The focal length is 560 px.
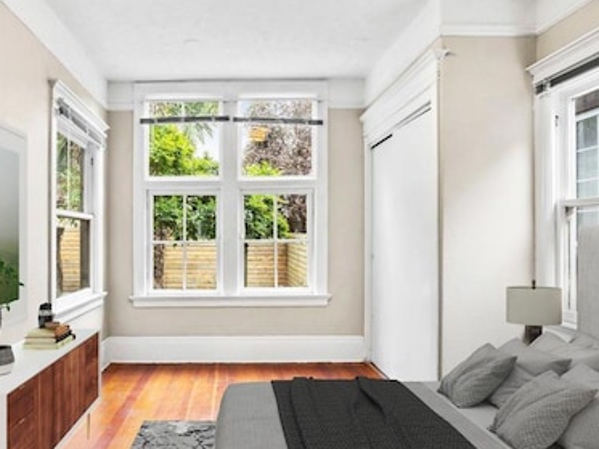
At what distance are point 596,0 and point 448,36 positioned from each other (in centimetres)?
82

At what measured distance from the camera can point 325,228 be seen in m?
5.81

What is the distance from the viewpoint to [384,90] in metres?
5.06

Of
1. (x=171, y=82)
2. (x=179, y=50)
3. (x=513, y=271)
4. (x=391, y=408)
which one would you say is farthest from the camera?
(x=171, y=82)

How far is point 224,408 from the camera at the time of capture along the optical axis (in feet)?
8.57

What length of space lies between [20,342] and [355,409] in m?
2.04

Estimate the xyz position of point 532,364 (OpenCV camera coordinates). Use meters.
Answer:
(1.04, 0.64, 2.69)

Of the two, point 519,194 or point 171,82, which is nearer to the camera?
point 519,194

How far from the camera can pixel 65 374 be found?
2.95 metres

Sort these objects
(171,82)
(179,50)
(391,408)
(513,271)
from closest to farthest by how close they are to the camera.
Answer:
(391,408)
(513,271)
(179,50)
(171,82)

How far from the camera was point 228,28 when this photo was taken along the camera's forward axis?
4271mm

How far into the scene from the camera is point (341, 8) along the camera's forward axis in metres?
4.03

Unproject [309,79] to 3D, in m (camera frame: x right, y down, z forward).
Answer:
(0.08, -1.46, 5.74)

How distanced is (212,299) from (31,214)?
8.16ft

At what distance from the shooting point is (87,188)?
501cm

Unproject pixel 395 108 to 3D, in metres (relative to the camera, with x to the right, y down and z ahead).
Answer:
(0.77, -0.95, 4.76)

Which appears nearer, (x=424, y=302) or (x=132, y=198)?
(x=424, y=302)

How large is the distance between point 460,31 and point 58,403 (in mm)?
3328

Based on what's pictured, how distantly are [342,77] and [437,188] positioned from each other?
230 centimetres

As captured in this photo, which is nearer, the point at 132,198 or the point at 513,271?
the point at 513,271

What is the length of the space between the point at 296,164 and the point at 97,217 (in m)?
2.07

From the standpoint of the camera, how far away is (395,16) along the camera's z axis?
13.9 ft

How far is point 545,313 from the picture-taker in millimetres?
3270
